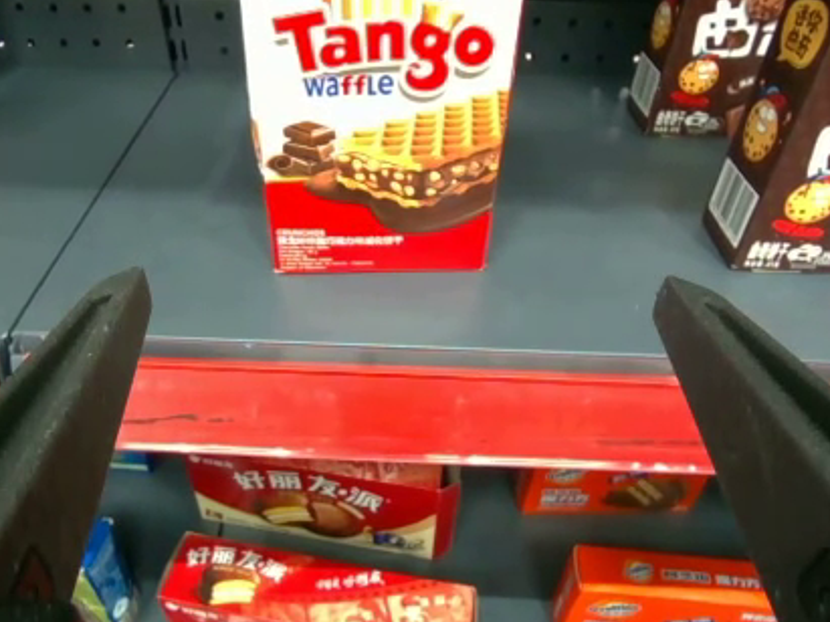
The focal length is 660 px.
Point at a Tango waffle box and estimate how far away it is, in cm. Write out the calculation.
Pixel: (378, 27)
Edge pixels: (251, 111), (507, 111)
Apparent size = 507 - 251 = 256 px
True size ≈ 9.4 cm
Depth = focal length · true size / apparent size = 660 · 9.4 / 256 = 24.2 cm
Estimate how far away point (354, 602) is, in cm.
46.4
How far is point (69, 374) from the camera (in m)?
0.092
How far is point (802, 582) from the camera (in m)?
0.081
